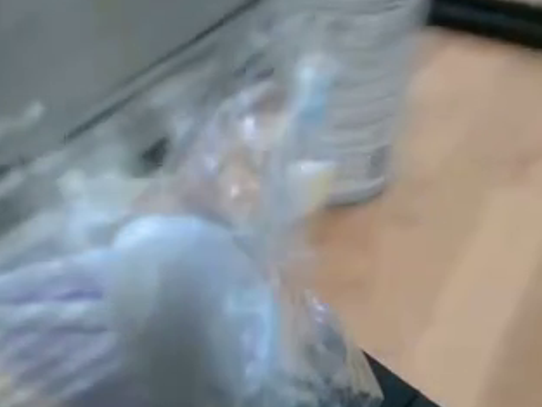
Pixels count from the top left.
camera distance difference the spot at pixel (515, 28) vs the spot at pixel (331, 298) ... 24.4 centimeters
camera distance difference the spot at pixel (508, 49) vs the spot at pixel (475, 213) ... 18.3 centimeters
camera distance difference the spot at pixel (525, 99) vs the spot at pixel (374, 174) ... 12.1 centimeters
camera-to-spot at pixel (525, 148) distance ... 50.9 centimeters
